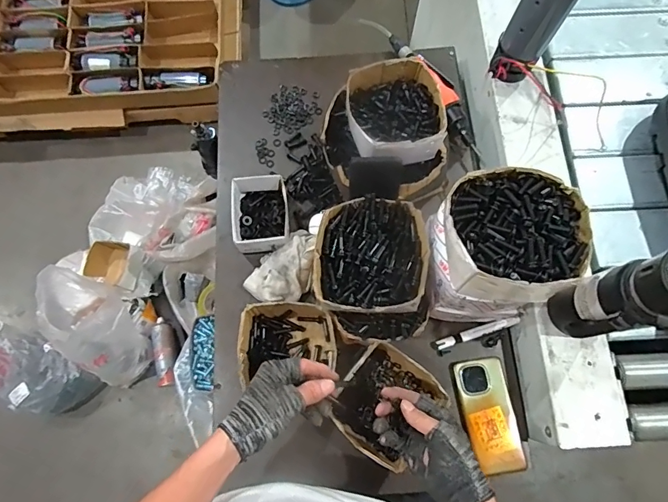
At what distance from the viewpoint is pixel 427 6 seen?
1.210 metres

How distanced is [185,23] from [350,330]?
1358mm

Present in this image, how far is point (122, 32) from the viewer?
1.434 m

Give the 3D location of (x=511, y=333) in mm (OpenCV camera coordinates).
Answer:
(301, 140, 703)

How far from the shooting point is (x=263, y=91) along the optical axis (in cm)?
82.4

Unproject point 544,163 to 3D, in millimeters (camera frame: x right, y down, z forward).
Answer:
(355, -147, 698)

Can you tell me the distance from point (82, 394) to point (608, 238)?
138.8 cm

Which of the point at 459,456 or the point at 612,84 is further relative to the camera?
the point at 612,84

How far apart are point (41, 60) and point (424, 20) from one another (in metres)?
1.274

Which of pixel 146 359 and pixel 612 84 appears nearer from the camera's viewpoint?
pixel 612 84

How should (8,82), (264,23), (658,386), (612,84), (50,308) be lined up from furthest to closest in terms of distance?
(264,23) → (8,82) → (50,308) → (612,84) → (658,386)

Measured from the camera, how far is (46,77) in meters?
1.401

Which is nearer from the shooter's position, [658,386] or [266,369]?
[266,369]

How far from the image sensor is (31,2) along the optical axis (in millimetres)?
1424

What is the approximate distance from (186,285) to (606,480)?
137.1 centimetres

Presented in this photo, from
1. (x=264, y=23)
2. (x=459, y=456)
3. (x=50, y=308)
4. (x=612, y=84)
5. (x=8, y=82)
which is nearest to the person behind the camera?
(x=459, y=456)

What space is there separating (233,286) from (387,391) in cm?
31.5

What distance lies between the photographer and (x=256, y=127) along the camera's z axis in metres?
0.801

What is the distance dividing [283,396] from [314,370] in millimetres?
57

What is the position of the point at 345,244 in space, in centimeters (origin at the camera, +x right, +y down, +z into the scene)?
(1.7, -0.9, 58.2)

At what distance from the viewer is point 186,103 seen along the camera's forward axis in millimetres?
1490

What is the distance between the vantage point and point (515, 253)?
45.8cm

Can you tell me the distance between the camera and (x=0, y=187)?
1456mm
